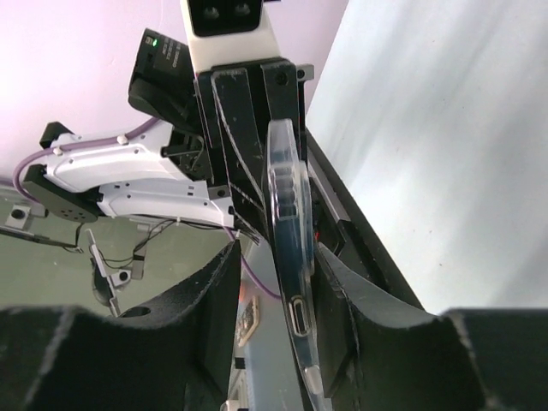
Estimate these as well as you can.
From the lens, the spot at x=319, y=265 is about 4.4 in away.
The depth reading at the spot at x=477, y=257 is 10.7 in.
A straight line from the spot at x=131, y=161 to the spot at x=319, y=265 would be 13.4 in long.
